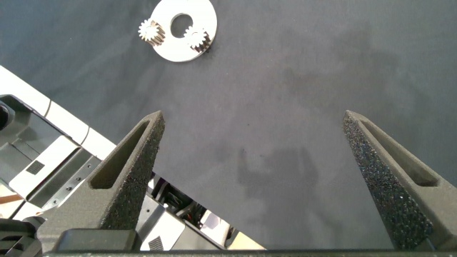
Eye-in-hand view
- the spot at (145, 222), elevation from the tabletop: 1.9 cm
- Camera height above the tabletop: 40.0 cm
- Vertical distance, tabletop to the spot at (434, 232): 32.1 cm
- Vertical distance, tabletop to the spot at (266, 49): 0.0 cm
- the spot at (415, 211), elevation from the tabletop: 31.5 cm
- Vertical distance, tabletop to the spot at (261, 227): 0.0 cm
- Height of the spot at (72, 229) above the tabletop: 34.6 cm
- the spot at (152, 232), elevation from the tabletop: 1.6 cm
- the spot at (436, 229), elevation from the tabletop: 32.1 cm
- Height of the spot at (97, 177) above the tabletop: 32.9 cm
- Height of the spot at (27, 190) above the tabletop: 3.4 cm
